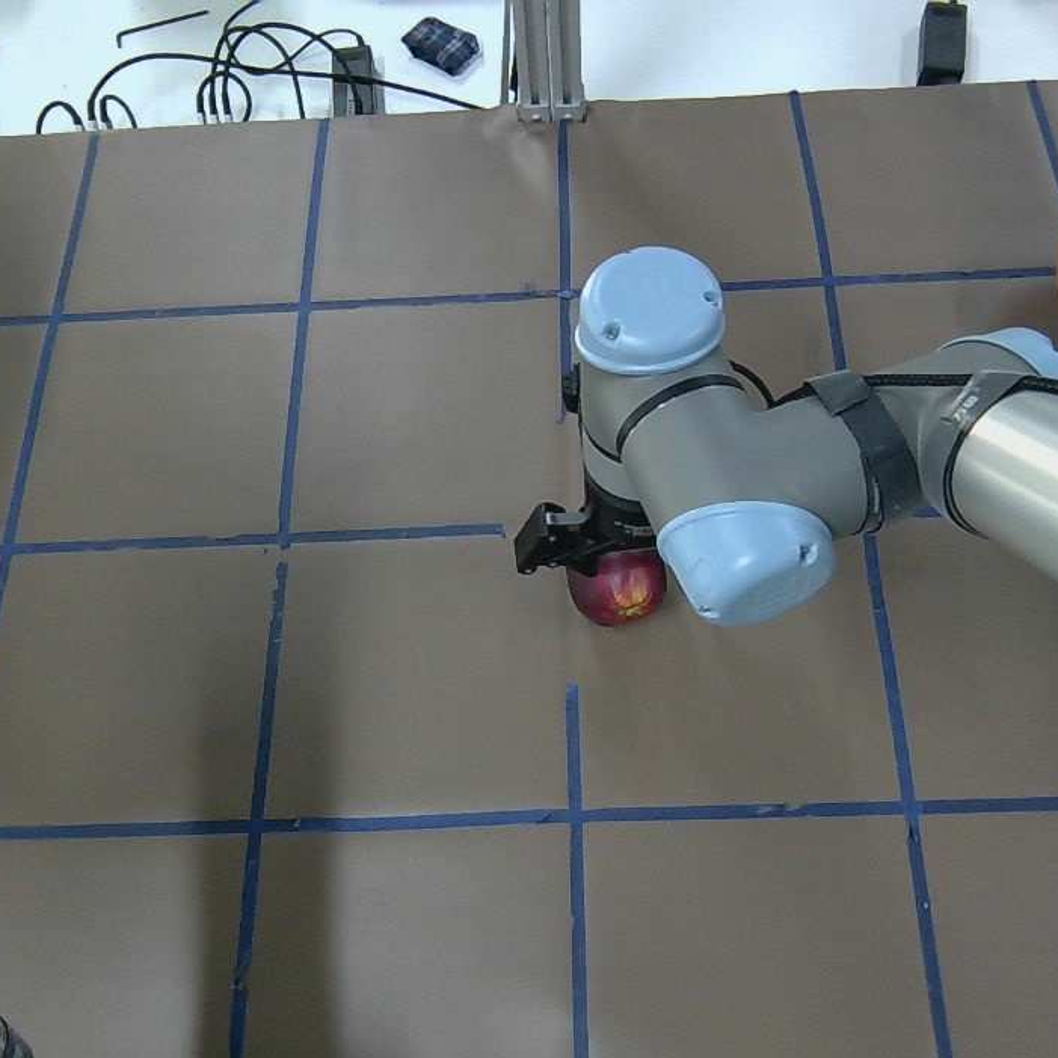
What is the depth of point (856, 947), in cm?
74.0
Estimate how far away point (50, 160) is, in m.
1.09
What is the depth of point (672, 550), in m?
0.52
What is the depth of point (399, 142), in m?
1.08
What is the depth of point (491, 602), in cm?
86.3
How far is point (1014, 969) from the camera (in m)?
0.73
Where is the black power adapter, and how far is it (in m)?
(942, 29), 1.172 m
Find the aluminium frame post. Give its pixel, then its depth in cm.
(542, 61), 99.9 cm
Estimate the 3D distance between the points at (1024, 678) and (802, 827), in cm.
21.1
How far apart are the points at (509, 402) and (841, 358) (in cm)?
29.8
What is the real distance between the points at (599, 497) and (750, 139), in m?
0.55
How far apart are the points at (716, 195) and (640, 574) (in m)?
0.44
